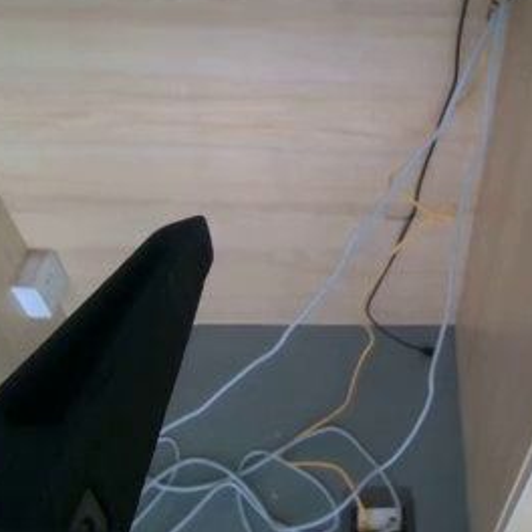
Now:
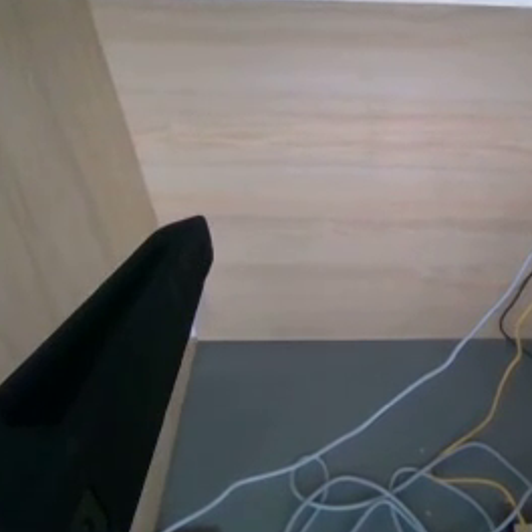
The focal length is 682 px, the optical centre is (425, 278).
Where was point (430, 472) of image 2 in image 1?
[281, 455]
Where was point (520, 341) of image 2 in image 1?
[395, 328]
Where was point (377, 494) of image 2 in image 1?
[223, 476]
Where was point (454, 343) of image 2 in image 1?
[327, 329]
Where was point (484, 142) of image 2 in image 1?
[311, 122]
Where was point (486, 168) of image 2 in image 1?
[319, 149]
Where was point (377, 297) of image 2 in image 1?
[241, 280]
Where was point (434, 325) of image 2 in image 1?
[305, 310]
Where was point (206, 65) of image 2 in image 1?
[14, 42]
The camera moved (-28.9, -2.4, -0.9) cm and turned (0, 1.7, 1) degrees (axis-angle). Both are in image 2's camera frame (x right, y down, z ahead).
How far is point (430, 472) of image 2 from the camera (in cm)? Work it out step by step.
Match in image 1: (281, 455)
Lens distortion: small
Without the rotation = (281, 455) rotated by (0, -1.7, -1) degrees = (263, 459)
Disparity in x = 263 - 430 = -167 px
Pixels from centre = 263 - 425 = -162 px
Depth = (focal length · move right - pixels from centre · move ahead) / disparity = (682 · (-28.9) - (-162) · (-0.9)) / (-167) = (-19709.8 - 145.8) / (-167) = -19855.6 / (-167) = 118.9 cm
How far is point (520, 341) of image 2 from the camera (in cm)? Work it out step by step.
Match in image 1: (395, 328)
Lens distortion: small
Without the rotation = (395, 328) rotated by (0, -1.7, -1) degrees = (376, 329)
Disparity in x = 376 - 520 = -144 px
Pixels from centre = 376 - 425 = -49 px
Depth = (focal length · move right - pixels from centre · move ahead) / disparity = (682 · (-28.9) - (-49) · (-0.9)) / (-144) = (-19709.8 - 44.1) / (-144) = -19753.9 / (-144) = 137.2 cm
